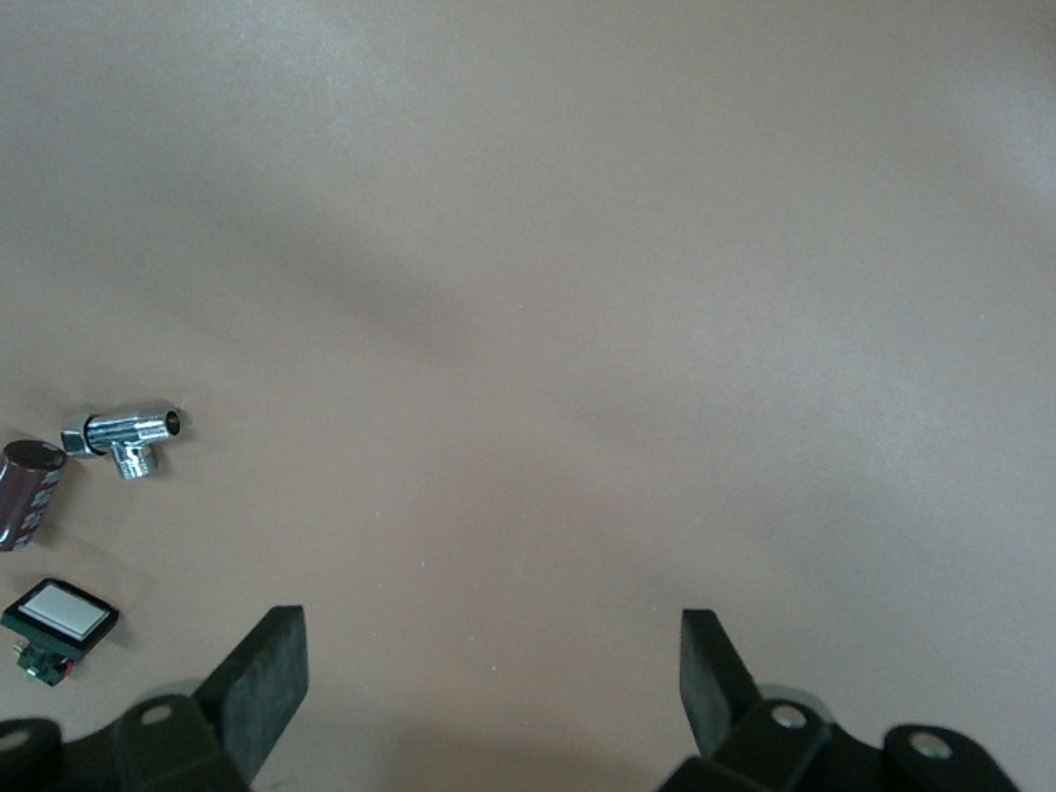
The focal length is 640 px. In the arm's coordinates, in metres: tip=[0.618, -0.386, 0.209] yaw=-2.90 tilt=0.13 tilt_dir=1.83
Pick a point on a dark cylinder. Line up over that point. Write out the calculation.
Dark cylinder: pixel (32, 492)
Where the gripper would land: (514, 430)
Error right in the picture: about -0.278 m
Error up in the picture: about -0.027 m
Picture right, in the arm's axes = (cos(yaw), sin(yaw)) = (cos(-2.90), sin(-2.90)) = (-0.971, -0.239)
Picture up, in the arm's axes = (-sin(yaw), cos(yaw)) = (0.239, -0.971)
Move = error right * picture right + error up * picture up = -0.278 * (-0.971, -0.239) + (-0.027) * (0.239, -0.971) = (0.263, 0.093) m
New position = tip + move = (0.618, -0.386) + (0.263, 0.093) = (0.881, -0.293) m
Distance to move = sqrt(0.263^2 + 0.093^2) = 0.279 m
Lined up to begin with (within 0.02 m)? 0.279 >= 0.02, so no
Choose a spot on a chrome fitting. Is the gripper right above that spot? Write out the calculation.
Chrome fitting: pixel (131, 439)
Where the gripper would land: (514, 430)
Error right in the picture: about -0.216 m
Error up in the picture: about 0.003 m
Picture right, in the arm's axes = (cos(yaw), sin(yaw)) = (cos(-2.90), sin(-2.90)) = (-0.971, -0.239)
Picture up, in the arm's axes = (-sin(yaw), cos(yaw)) = (0.239, -0.971)
Move = error right * picture right + error up * picture up = -0.216 * (-0.971, -0.239) + 0.003 * (0.239, -0.971) = (0.210, 0.049) m
New position = tip + move = (0.618, -0.386) + (0.210, 0.049) = (0.828, -0.337) m
Distance to move = sqrt(0.210^2 + 0.049^2) = 0.216 m
Lined up (within 0.02 m)? 0.216 >= 0.02, so no
